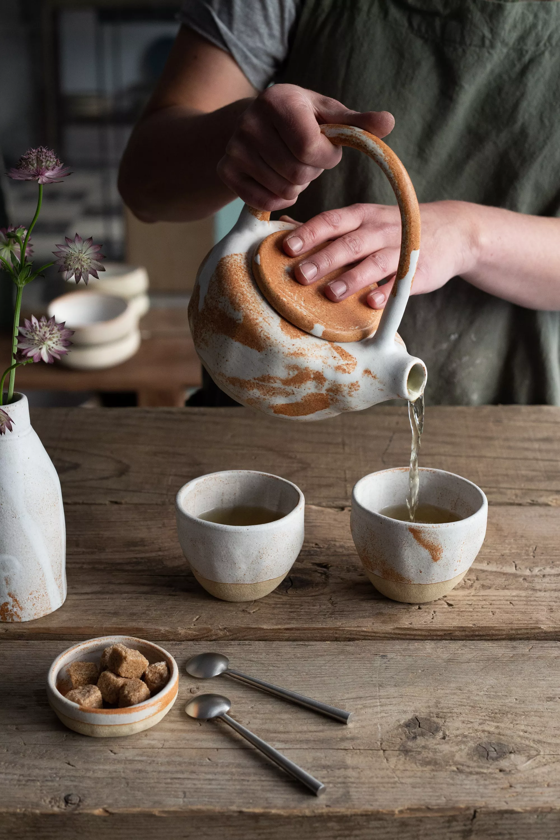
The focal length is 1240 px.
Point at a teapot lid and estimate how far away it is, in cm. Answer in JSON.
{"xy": [311, 296], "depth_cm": 84.8}
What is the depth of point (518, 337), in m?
1.313
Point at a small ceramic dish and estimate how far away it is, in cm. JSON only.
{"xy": [109, 716], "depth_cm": 76.8}
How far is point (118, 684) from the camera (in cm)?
79.0
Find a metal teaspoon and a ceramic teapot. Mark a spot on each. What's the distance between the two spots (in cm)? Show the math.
Metal teaspoon: at (222, 667), depth: about 83.8 cm
Ceramic teapot: at (300, 322), depth: about 82.6 cm
Gap across the image: about 23.8 cm
Depth gap = 83.8 - 82.6 = 1.2 cm
Straight-line distance = sqrt(gap across the image^2 + depth gap^2) = sqrt(23.8^2 + 1.2^2) = 23.8 cm
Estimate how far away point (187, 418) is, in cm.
123.0
